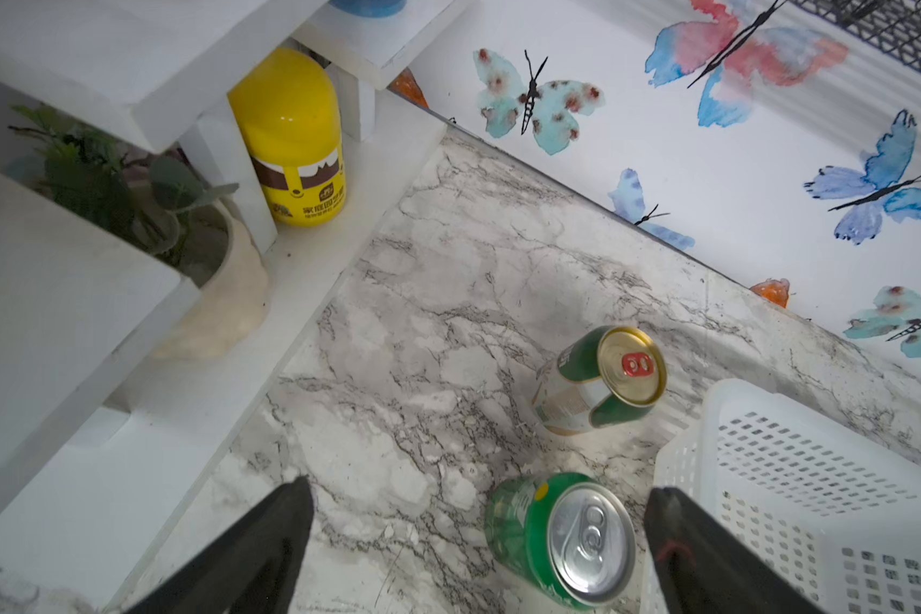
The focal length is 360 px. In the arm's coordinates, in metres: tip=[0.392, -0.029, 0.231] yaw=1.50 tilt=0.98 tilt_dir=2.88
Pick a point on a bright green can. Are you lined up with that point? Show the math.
Bright green can: pixel (560, 529)
Going straight down, the gripper lands at: (401, 502)
Gap right in the picture ≈ 0.076 m
Gap up in the picture ≈ -0.013 m
Picture right, in the arm's axes = (cos(yaw), sin(yaw)) = (cos(1.50), sin(1.50)) = (0.071, 0.997)
Picture up, in the arm's axes = (-sin(yaw), cos(yaw)) = (-0.997, 0.071)
Move = gap right · picture right + gap up · picture up = 0.076 · (0.071, 0.997) + (-0.013) · (-0.997, 0.071) = (0.018, 0.075) m
Goal = tip + move = (0.392, -0.029) + (0.018, 0.075) = (0.410, 0.046) m
Distance to move = √(0.018² + 0.075²) = 0.077 m
Lined up (within 0.02 m)? 0.077 ≥ 0.02, so no
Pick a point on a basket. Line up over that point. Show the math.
Basket: pixel (869, 534)
Going straight down, the gripper lands at: (401, 502)
Gap right in the picture ≈ 0.411 m
Gap up in the picture ≈ -0.026 m
Picture right, in the arm's axes = (cos(yaw), sin(yaw)) = (cos(1.50), sin(1.50)) = (0.071, 0.997)
Picture up, in the arm's axes = (-sin(yaw), cos(yaw)) = (-0.997, 0.071)
Move = gap right · picture right + gap up · picture up = 0.411 · (0.071, 0.997) + (-0.026) · (-0.997, 0.071) = (0.055, 0.408) m
Goal = tip + move = (0.392, -0.029) + (0.055, 0.408) = (0.447, 0.379) m
Distance to move = √(0.055² + 0.408²) = 0.412 m
Lined up already (within 0.02 m)? 0.412 ≥ 0.02, so no
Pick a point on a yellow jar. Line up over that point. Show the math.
Yellow jar: pixel (284, 98)
Going straight down, the gripper lands at: (401, 502)
Gap right in the picture ≈ -0.110 m
Gap up in the picture ≈ 0.222 m
Picture right, in the arm's axes = (cos(yaw), sin(yaw)) = (cos(1.50), sin(1.50)) = (0.071, 0.997)
Picture up, in the arm's axes = (-sin(yaw), cos(yaw)) = (-0.997, 0.071)
Move = gap right · picture right + gap up · picture up = -0.110 · (0.071, 0.997) + 0.222 · (-0.997, 0.071) = (-0.229, -0.094) m
Goal = tip + move = (0.392, -0.029) + (-0.229, -0.094) = (0.163, -0.123) m
Distance to move = √((-0.229)² + (-0.094)²) = 0.248 m
Lined up already (within 0.02 m)? 0.248 ≥ 0.02, so no
